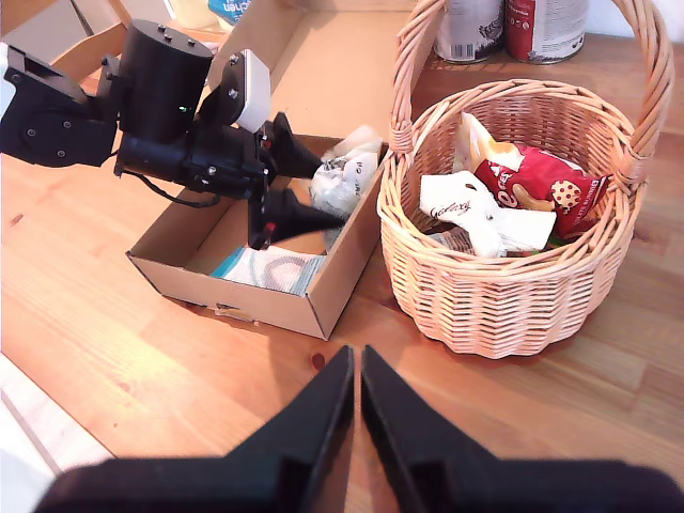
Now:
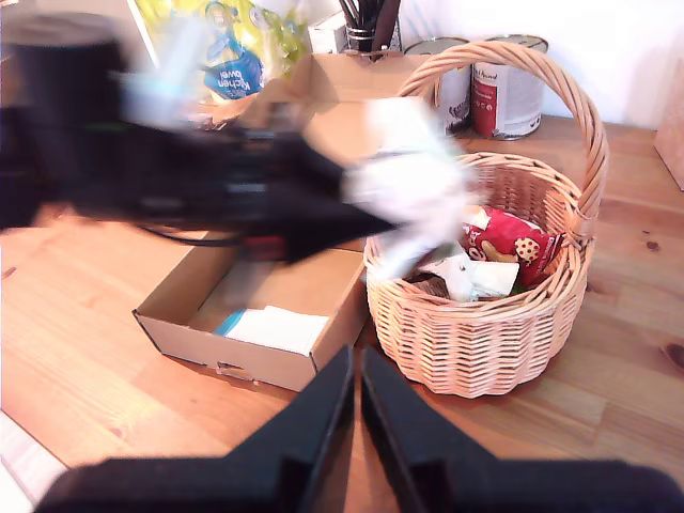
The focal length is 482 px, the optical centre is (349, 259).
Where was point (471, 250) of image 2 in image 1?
[501, 194]
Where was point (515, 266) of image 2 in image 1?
[552, 216]
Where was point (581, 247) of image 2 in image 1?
[631, 192]
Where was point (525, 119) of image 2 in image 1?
[566, 38]
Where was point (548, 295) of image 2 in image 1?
[590, 250]
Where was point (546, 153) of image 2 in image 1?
[591, 78]
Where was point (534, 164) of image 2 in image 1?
[578, 91]
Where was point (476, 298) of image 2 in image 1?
[504, 253]
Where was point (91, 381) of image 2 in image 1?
[99, 333]
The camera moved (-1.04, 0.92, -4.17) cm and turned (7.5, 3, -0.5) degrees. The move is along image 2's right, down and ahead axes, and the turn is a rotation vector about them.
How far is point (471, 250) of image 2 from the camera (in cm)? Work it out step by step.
In image 1: (501, 194)
Lens distortion: small
Corrected for the turn = (501, 194) rotated by (-7.5, -3, 0.5) degrees = (473, 259)
Shift in y = 259 - 250 = 9 px, too small to triangulate
Depth by eye ≈ 43.4 cm
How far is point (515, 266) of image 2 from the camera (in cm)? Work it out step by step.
In image 1: (552, 216)
Lens distortion: small
Corrected for the turn = (552, 216) rotated by (-7.5, -3, 0.5) degrees = (522, 281)
Shift in y = 281 - 266 = 15 px
Pixels from centre = 281 - 259 = 22 px
Depth = (focal length · move down - pixels from centre · move ahead) / shift = (482 · 0.92 - 22 · (-4.17)) / 15 = (443.44 - (-91.74)) / 15 = 535.18 / 15 = 35.7 cm
